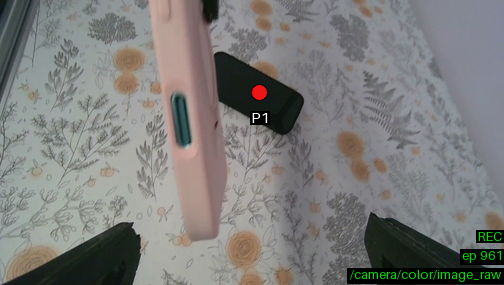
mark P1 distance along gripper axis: 293 mm.
